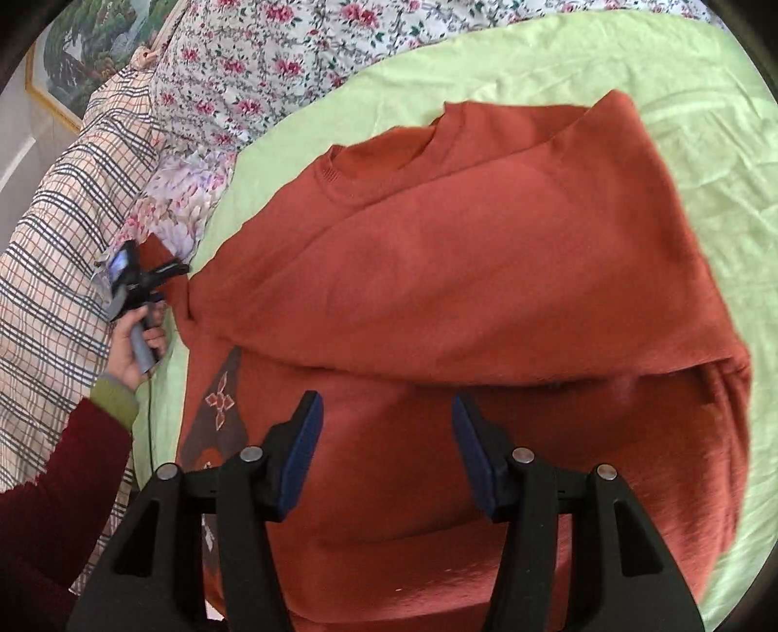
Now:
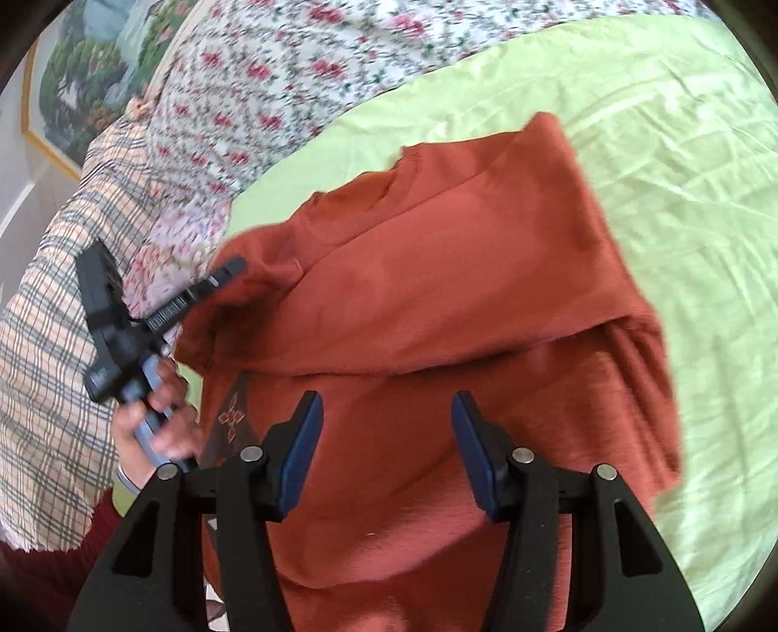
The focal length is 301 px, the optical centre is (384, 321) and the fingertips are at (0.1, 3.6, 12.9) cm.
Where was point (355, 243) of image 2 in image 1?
[380, 207]
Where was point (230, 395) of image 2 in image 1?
[219, 375]
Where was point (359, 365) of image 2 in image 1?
[373, 365]
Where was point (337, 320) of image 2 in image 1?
[350, 302]
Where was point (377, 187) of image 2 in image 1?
[410, 145]
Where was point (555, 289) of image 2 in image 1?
[648, 303]
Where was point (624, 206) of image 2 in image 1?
[708, 218]
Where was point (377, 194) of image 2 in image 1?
[410, 152]
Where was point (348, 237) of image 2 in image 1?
[371, 199]
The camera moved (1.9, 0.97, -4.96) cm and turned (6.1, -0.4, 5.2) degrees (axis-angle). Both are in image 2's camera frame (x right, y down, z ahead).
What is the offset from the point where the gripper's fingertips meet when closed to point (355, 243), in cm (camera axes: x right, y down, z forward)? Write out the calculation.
In image 1: (380, 207)
Lens distortion: small
Corrected for the turn = (380, 207) rotated by (-6.1, 0.4, -5.2) degrees = (374, 243)
Parallax in x = 374 − 355 = 19 px
Pixels from centre = 374 − 384 = -10 px
Depth = (focal length × move right − pixels from centre × move ahead) ÷ parallax = (301 × 1.9 − (-10) × (-4.96)) ÷ 19 = (571.9 − 49.6) ÷ 19 = 522.3 ÷ 19 = 27.5 cm
Right of the camera ≈ -2.7 cm
Down from the camera ≈ -7.4 cm
Offset = (right, down, depth) − fingertips = (-2.7, -7.4, 27.5) − (0.1, 3.6, 12.9) = (-2.8, -11.0, 14.6) cm
Between the fingers? no
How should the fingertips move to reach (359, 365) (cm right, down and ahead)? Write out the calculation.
In image 1: (373, 365)
Lens distortion: small
Corrected for the turn = (373, 365) rotated by (-6.1, 0.4, -5.2) degrees = (380, 399)
Parallax in y = 399 − 365 = 34 px
Pixels from centre = 399 − 321 = 78 px
Depth = (focal length × move down − pixels from centre × move ahead) ÷ parallax = (301 × 0.97 − 78 × (-4.96)) ÷ 34 = (291.97 − (-386.88)) ÷ 34 = 678.85 ÷ 34 = 20.0 cm
Right of the camera = (x − centre x) × depth ÷ focal length = (359 − 384) × 20.0 ÷ 301 = -1.7 cm
Down from the camera = (y − centre y) × depth ÷ focal length = (365 − 321) × 20.0 ÷ 301 = 2.9 cm
Offset = (right, down, depth) − fingertips = (-1.7, 2.9, 20.0) − (0.1, 3.6, 12.9) = (-1.8, -0.7, 7.1) cm
Between the fingers? no
